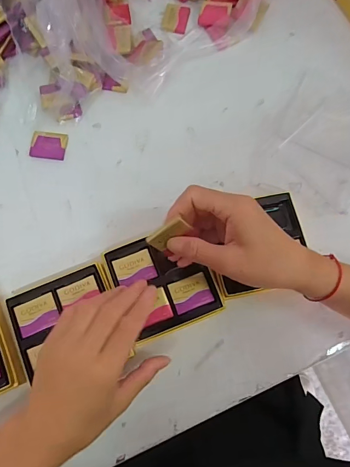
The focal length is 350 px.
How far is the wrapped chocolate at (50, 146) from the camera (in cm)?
40.1
